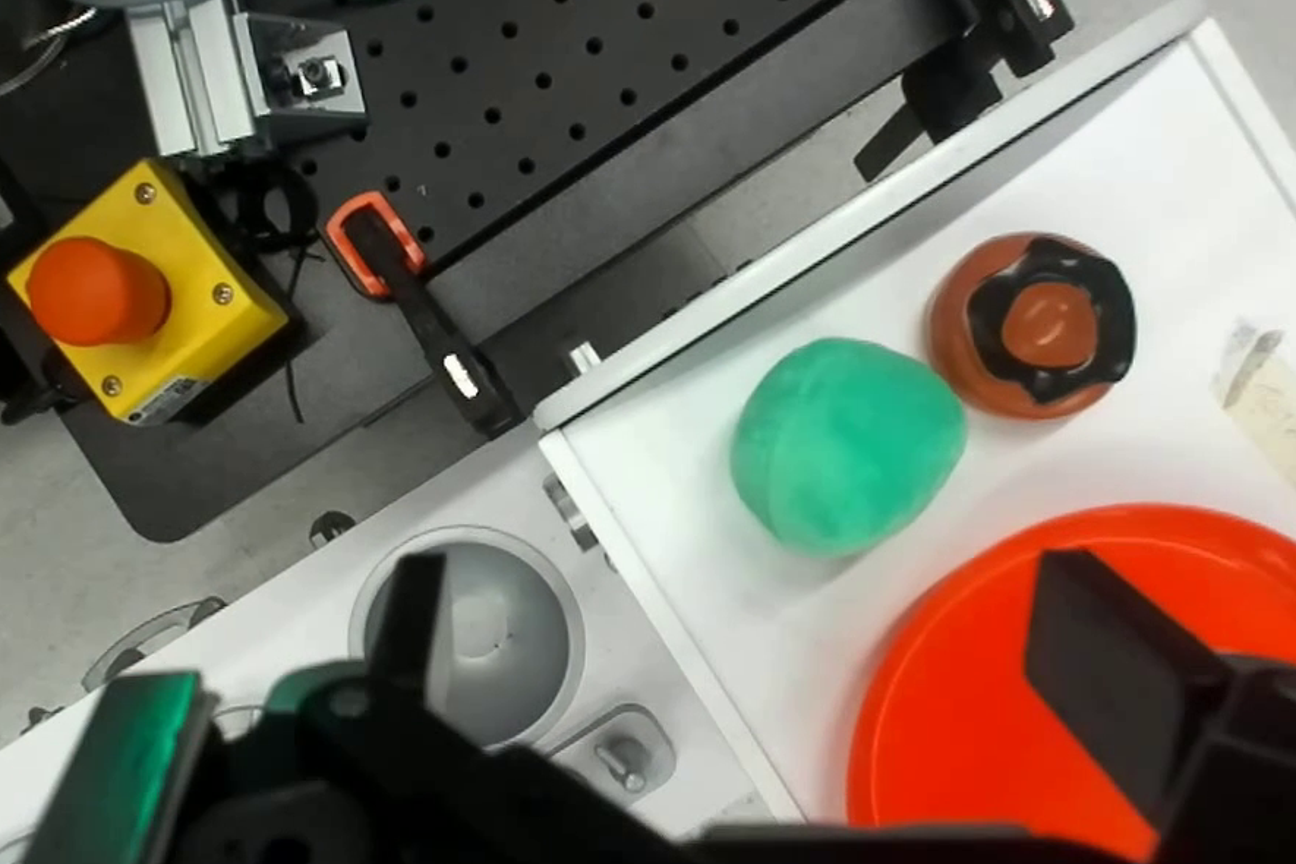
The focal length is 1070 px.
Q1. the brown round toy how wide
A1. Approximately 0.061m.

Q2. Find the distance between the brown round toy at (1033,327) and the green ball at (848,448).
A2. I'd say 0.081m.

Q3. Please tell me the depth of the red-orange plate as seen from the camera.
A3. Depth: 0.354m.

